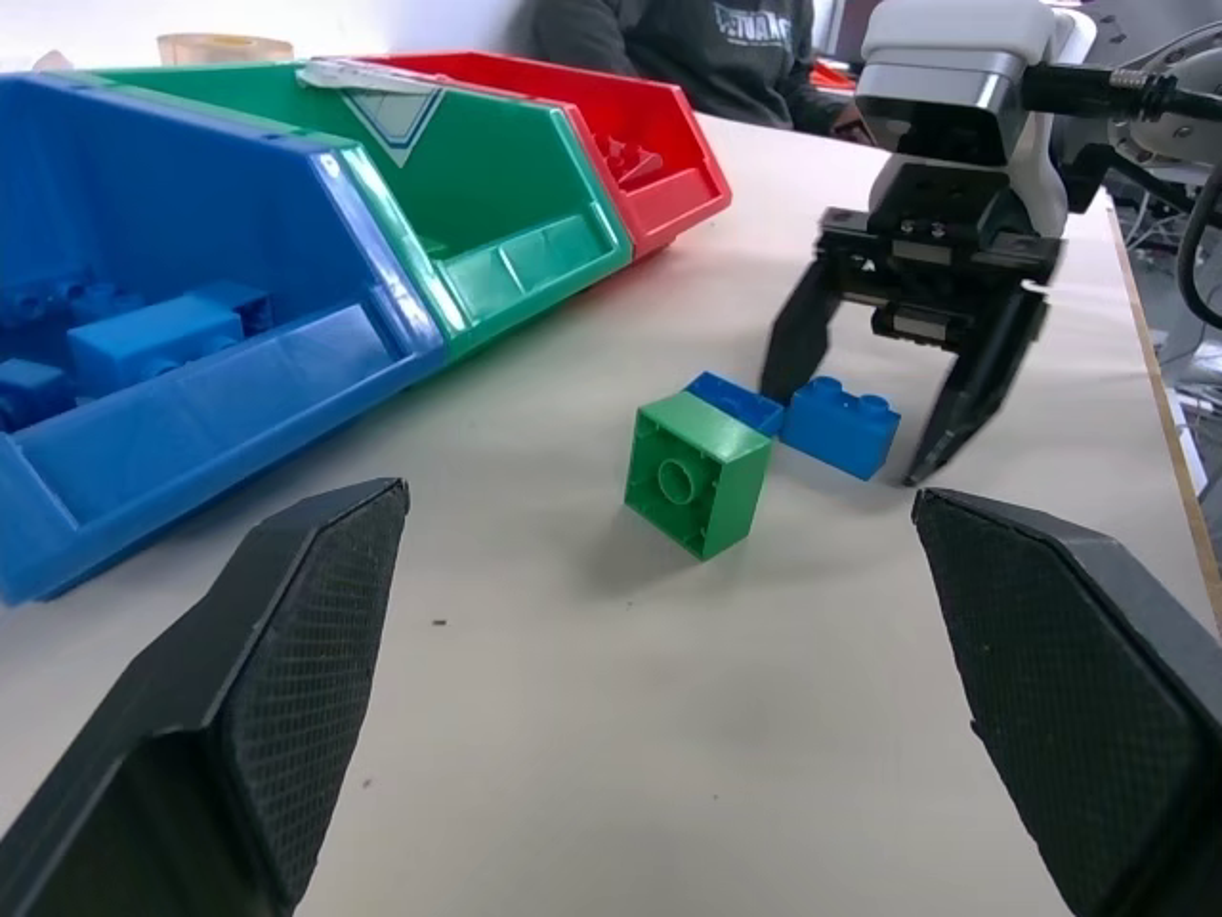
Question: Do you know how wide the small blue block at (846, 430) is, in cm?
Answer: To fit around the small blue block at (846, 430), the fingers should spread 3.0 cm.

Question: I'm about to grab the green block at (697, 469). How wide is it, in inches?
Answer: Width-wise, the green block at (697, 469) comes in at 1.4 in.

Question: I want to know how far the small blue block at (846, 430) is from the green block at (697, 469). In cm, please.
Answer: The direct distance between the small blue block at (846, 430) and the green block at (697, 469) works out to 6.5 cm.

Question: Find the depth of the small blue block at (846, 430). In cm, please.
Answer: The small blue block at (846, 430) sits 22.3 cm from the camera.

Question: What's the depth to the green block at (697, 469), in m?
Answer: From the lens, the green block at (697, 469) is about 0.182 m away.

